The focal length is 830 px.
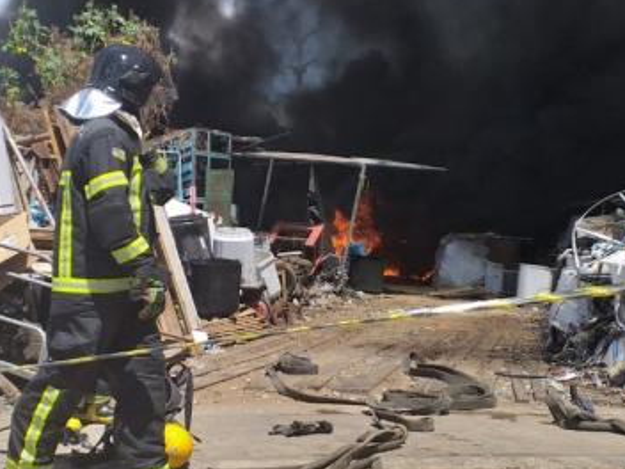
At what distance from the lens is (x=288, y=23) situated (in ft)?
71.0

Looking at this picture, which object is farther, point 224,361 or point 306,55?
point 306,55

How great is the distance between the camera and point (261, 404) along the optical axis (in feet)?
20.9

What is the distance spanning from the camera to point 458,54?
2146cm

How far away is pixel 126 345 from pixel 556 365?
6.21m

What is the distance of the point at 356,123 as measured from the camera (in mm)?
21073

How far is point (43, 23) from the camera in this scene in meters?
19.2

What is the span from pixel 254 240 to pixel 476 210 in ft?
29.4

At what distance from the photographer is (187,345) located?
4.14 metres

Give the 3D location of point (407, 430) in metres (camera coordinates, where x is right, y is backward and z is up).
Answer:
(0.55, -4.89, -1.15)

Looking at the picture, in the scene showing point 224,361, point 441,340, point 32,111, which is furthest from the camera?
point 32,111

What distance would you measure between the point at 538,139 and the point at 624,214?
9187 millimetres

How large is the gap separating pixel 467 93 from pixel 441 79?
30.2 inches

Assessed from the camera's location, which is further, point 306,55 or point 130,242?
point 306,55

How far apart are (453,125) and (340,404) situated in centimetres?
1536

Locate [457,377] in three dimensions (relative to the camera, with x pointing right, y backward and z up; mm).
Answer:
(1262, -7340, -1251)

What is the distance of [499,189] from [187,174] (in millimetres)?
7994

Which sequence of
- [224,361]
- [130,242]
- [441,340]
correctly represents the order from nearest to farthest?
[130,242], [224,361], [441,340]

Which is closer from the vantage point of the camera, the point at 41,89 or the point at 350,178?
the point at 41,89

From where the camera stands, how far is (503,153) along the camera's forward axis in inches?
764

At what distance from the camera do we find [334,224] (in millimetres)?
16984

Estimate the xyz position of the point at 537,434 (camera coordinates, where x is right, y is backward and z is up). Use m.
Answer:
(1.35, -5.07, -1.20)

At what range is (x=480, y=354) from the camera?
9.26 m
